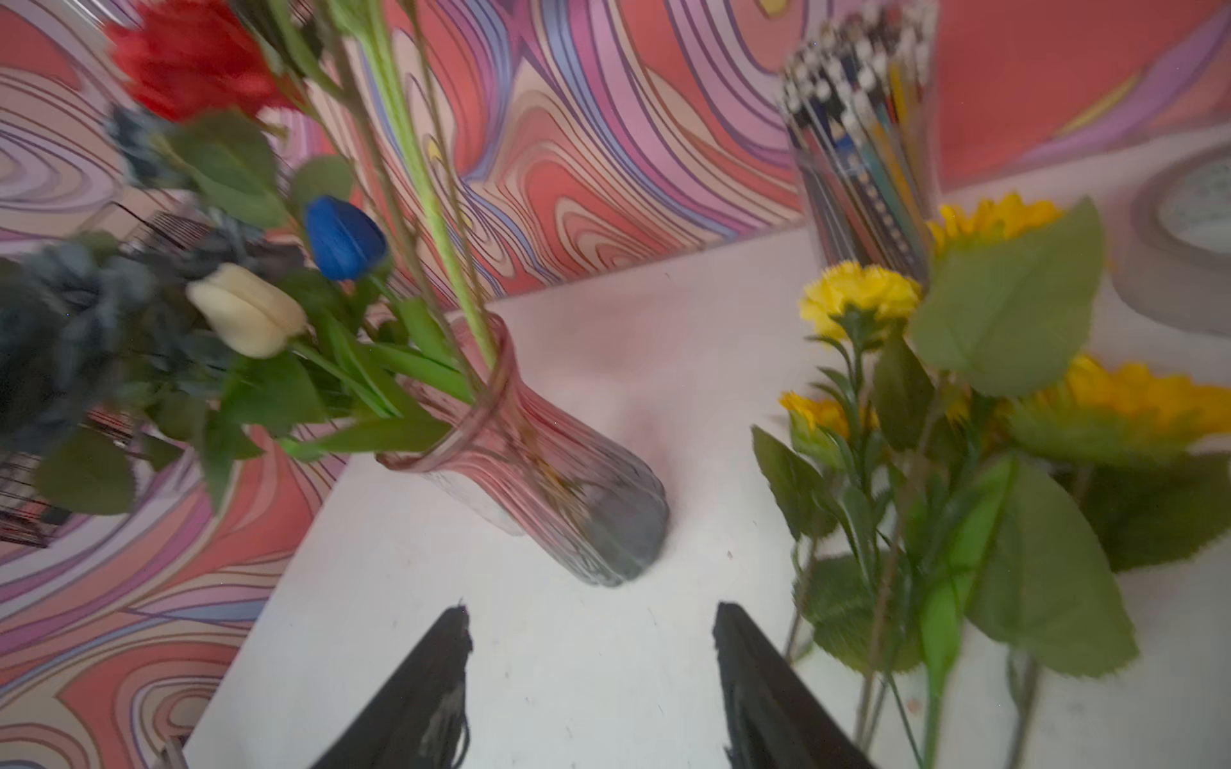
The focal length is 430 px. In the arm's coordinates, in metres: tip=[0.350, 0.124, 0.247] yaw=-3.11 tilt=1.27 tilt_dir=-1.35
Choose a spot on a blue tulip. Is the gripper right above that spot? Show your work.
Blue tulip: pixel (343, 233)
Where the gripper would land: (806, 746)
Error right in the picture: about -0.133 m
Error up in the picture: about 0.193 m
Picture right, in the arm's axes = (cos(yaw), sin(yaw)) = (cos(-3.11), sin(-3.11)) = (-1.000, -0.032)
Picture up, in the arm's axes = (-sin(yaw), cos(yaw)) = (0.032, -1.000)
Move = error right * picture right + error up * picture up = -0.133 * (-1.000, -0.032) + 0.193 * (0.032, -1.000) = (0.139, -0.189) m
New position = tip + move = (0.350, 0.124) + (0.139, -0.189) = (0.489, -0.065) m
Length of the move = sqrt(0.139^2 + (-0.189)^2) = 0.235 m
Lined up (within 0.02 m)? 0.235 >= 0.02, so no
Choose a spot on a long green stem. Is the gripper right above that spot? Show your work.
Long green stem: pixel (378, 49)
Where the gripper would land: (806, 746)
Error right in the picture: about -0.034 m
Error up in the picture: about 0.155 m
Picture right, in the arm's axes = (cos(yaw), sin(yaw)) = (cos(-3.11), sin(-3.11)) = (-1.000, -0.032)
Picture up, in the arm's axes = (-sin(yaw), cos(yaw)) = (0.032, -1.000)
Move = error right * picture right + error up * picture up = -0.034 * (-1.000, -0.032) + 0.155 * (0.032, -1.000) = (0.039, -0.154) m
New position = tip + move = (0.350, 0.124) + (0.039, -0.154) = (0.389, -0.030) m
Length of the move = sqrt(0.039^2 + (-0.154)^2) = 0.159 m
Lined up (within 0.02 m)? 0.159 >= 0.02, so no
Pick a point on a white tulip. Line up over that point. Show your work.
White tulip: pixel (250, 311)
Where the gripper would land: (806, 746)
Error right in the picture: about -0.170 m
Error up in the picture: about 0.144 m
Picture right, in the arm's axes = (cos(yaw), sin(yaw)) = (cos(-3.11), sin(-3.11)) = (-1.000, -0.032)
Picture up, in the arm's axes = (-sin(yaw), cos(yaw)) = (0.032, -1.000)
Move = error right * picture right + error up * picture up = -0.170 * (-1.000, -0.032) + 0.144 * (0.032, -1.000) = (0.175, -0.139) m
New position = tip + move = (0.350, 0.124) + (0.175, -0.139) = (0.525, -0.015) m
Length of the move = sqrt(0.175^2 + (-0.139)^2) = 0.223 m
Lined up before the move (within 0.02 m)? 0.223 >= 0.02, so no
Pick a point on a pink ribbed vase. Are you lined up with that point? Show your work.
Pink ribbed vase: pixel (579, 492)
Where the gripper would land: (806, 746)
Error right in the picture: about -0.094 m
Error up in the picture: about 0.125 m
Picture right, in the arm's axes = (cos(yaw), sin(yaw)) = (cos(-3.11), sin(-3.11)) = (-1.000, -0.032)
Picture up, in the arm's axes = (-sin(yaw), cos(yaw)) = (0.032, -1.000)
Move = error right * picture right + error up * picture up = -0.094 * (-1.000, -0.032) + 0.125 * (0.032, -1.000) = (0.098, -0.122) m
New position = tip + move = (0.350, 0.124) + (0.098, -0.122) = (0.448, 0.002) m
Length of the move = sqrt(0.098^2 + (-0.122)^2) = 0.156 m
Lined up (within 0.02 m)? 0.156 >= 0.02, so no
